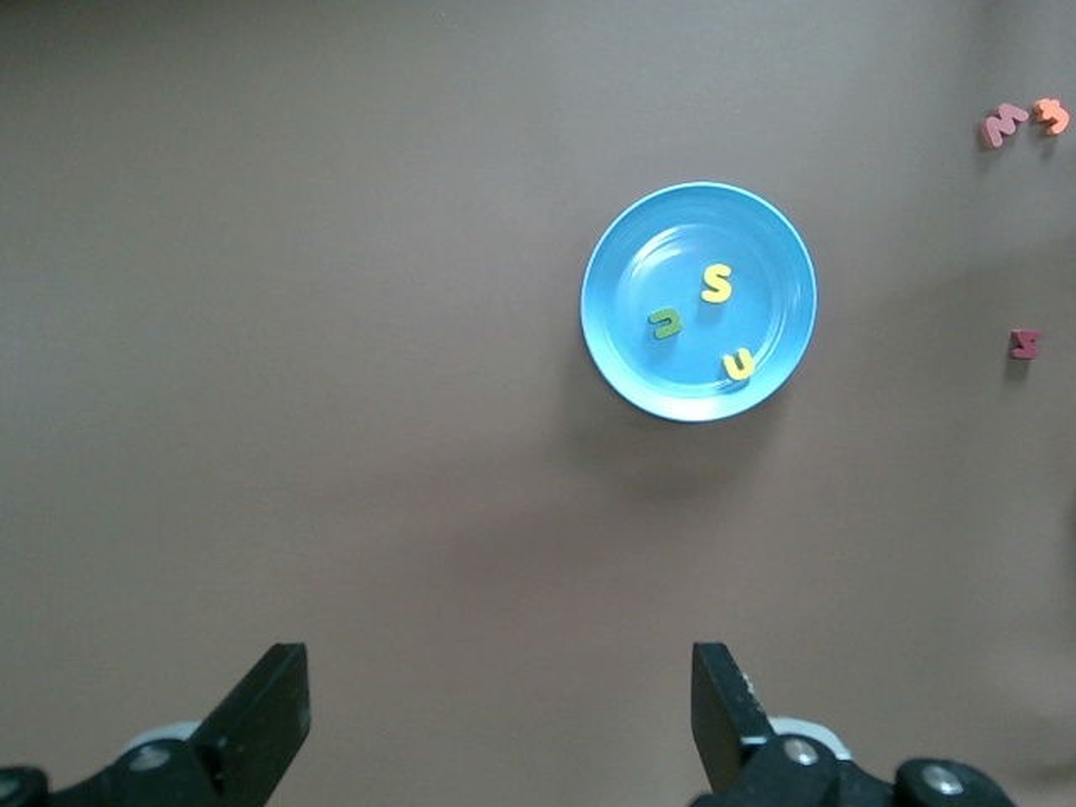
Can you estimate how wide the blue plate actually is?
A. 92 millimetres
B. 195 millimetres
=> B
